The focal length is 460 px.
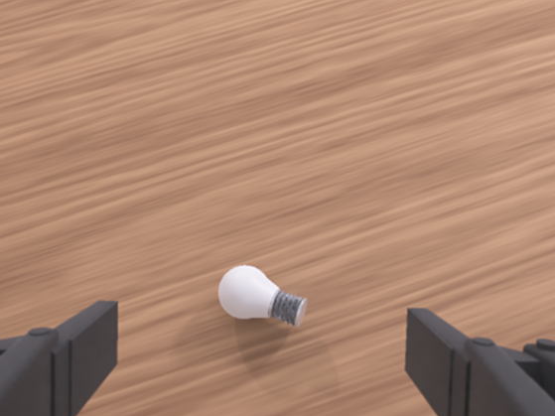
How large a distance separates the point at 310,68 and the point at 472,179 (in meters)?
0.164

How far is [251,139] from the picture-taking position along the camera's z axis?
1.154 ft

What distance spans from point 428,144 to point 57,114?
30.9 cm

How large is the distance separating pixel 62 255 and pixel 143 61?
20.2 cm

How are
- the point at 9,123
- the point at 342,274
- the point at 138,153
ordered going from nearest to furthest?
the point at 342,274
the point at 138,153
the point at 9,123

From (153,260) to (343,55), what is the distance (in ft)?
0.769

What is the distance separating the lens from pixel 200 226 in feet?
1.028

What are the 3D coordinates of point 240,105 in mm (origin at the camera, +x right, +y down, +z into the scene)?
(-30, -84, 373)

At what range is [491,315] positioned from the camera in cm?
25.9

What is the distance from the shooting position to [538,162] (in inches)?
12.23

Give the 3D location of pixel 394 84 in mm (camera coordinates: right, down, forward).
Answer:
(93, -98, 366)

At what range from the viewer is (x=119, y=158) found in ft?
1.171

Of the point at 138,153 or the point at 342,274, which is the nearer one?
the point at 342,274

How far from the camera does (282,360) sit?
0.258 metres

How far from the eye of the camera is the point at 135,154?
35.7 centimetres

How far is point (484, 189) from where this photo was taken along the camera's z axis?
30.4 cm

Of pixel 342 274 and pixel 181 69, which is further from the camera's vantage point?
pixel 181 69

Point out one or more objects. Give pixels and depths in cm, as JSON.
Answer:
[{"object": "bulb", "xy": [258, 297], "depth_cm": 25.3}]
